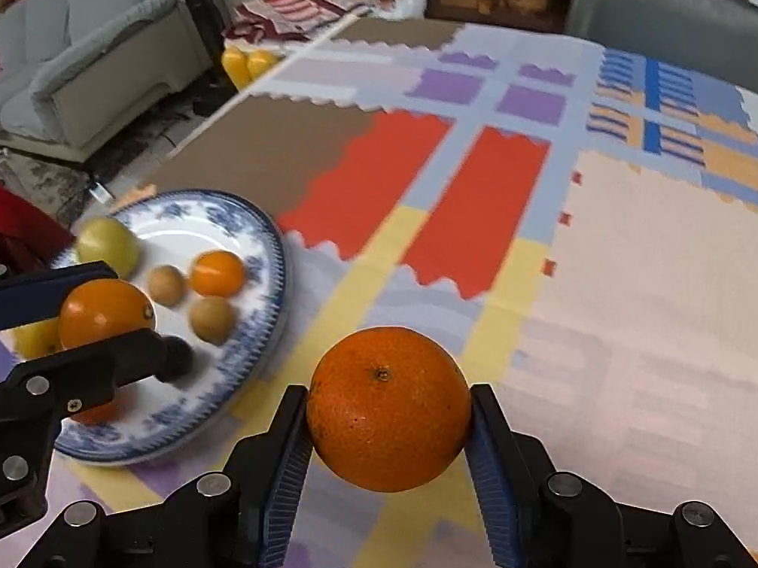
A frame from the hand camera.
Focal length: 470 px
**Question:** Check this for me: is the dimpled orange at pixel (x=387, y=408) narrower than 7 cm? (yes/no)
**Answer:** Yes

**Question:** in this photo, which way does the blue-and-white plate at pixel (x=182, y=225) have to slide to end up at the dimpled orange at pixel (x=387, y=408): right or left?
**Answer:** right

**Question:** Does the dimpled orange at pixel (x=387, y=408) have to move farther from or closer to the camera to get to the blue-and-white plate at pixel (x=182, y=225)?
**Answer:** farther

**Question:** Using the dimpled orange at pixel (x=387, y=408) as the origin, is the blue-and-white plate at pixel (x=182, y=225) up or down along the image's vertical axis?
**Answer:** up

